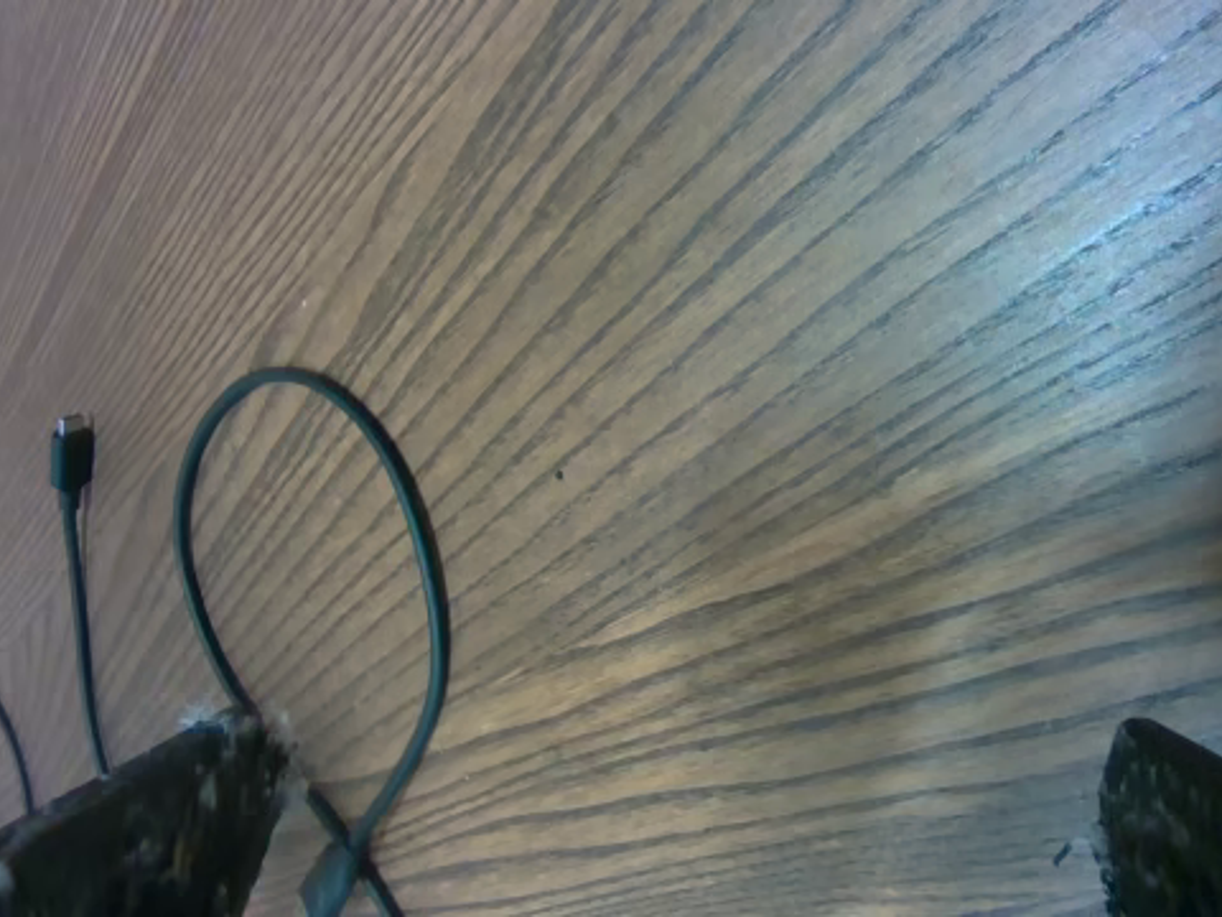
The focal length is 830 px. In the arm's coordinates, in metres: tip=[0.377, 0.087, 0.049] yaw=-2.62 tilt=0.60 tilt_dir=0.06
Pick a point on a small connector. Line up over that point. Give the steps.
Small connector: pixel (70, 441)
Going straight down, the gripper lands at: (882, 605)
Offset right in the picture ≈ -0.315 m
Offset up in the picture ≈ 0.001 m
Picture right, in the arm's axes = (cos(yaw), sin(yaw)) = (cos(-2.62), sin(-2.62)) = (-0.867, -0.498)
Picture up, in the arm's axes = (-sin(yaw), cos(yaw)) = (0.498, -0.867)
Move = offset right · picture right + offset up · picture up = -0.315 · (-0.867, -0.498) + 0.001 · (0.498, -0.867) = (0.274, 0.156) m
Goal = tip + move = (0.377, 0.087) + (0.274, 0.156) = (0.651, 0.243) m
Distance to move = √(0.274² + 0.156²) = 0.315 m
Lined up before the move (within 0.02 m)? 0.315 ≥ 0.02, so no
